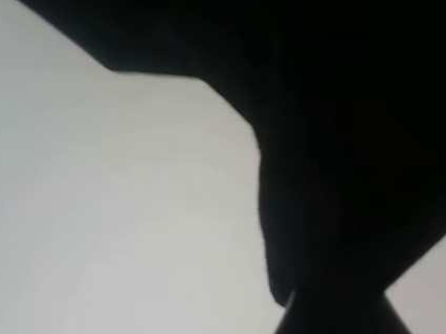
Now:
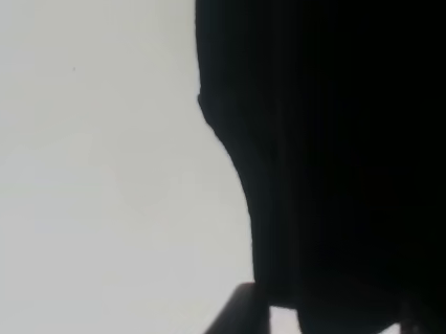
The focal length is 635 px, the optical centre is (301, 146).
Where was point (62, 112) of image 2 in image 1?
out of view
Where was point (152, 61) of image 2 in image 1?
out of view
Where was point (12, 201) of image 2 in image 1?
out of view
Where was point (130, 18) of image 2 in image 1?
out of view
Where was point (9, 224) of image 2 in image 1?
out of view
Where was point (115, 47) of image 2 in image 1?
out of view
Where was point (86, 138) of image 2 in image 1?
out of view
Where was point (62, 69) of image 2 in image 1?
out of view
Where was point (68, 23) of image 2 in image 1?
out of view
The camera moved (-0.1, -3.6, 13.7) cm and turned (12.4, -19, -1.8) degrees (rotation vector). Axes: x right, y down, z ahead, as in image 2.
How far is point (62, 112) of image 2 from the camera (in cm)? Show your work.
Match in image 1: out of view, so can't triangulate
Estimated depth ≈ 17.4 cm
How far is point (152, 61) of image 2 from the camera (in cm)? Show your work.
Match in image 1: out of view, so can't triangulate
Estimated depth ≈ 15.9 cm
